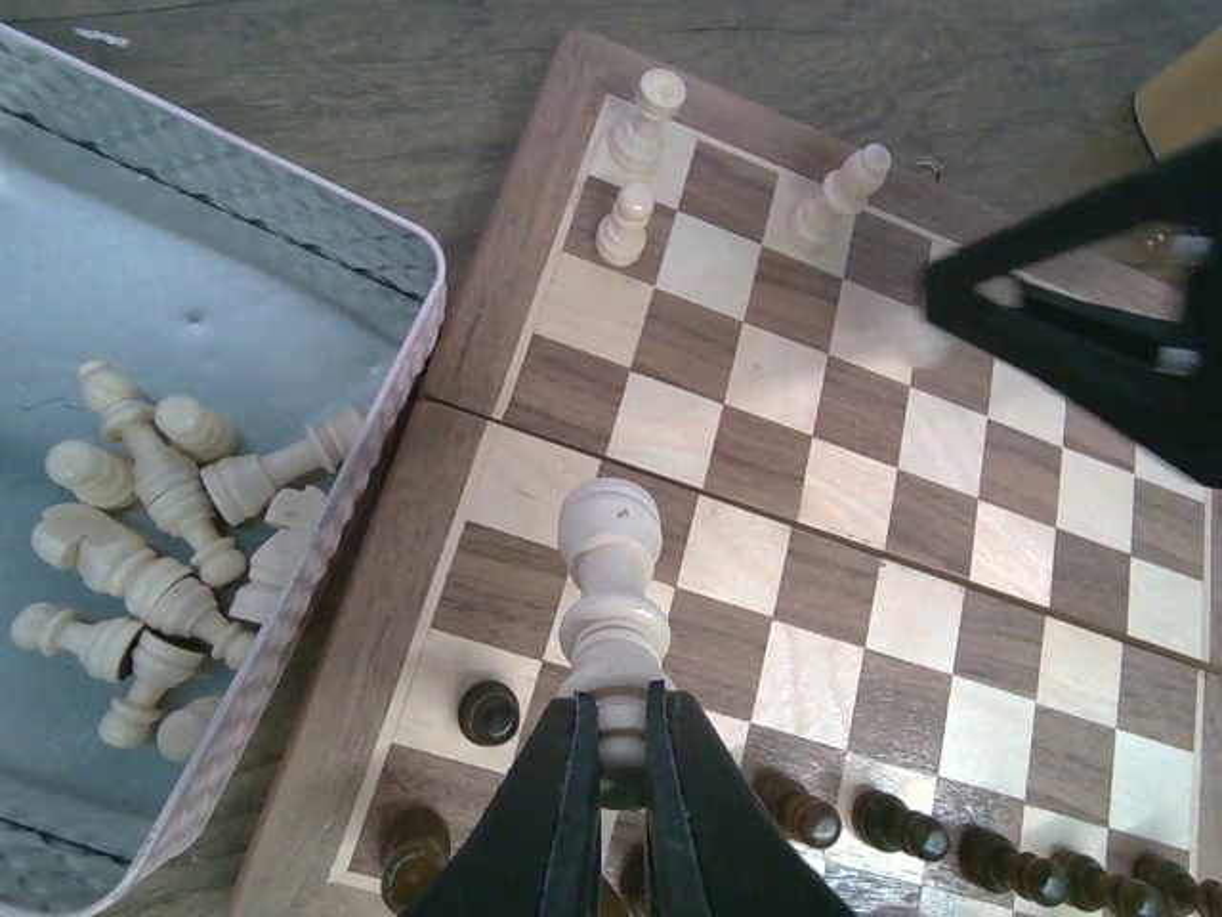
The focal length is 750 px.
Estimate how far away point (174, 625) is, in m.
0.19
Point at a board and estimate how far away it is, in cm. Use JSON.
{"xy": [837, 488], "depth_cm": 23.3}
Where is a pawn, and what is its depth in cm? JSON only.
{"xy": [888, 826], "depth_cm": 19.9}
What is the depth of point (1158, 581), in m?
0.25
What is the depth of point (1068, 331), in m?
0.18
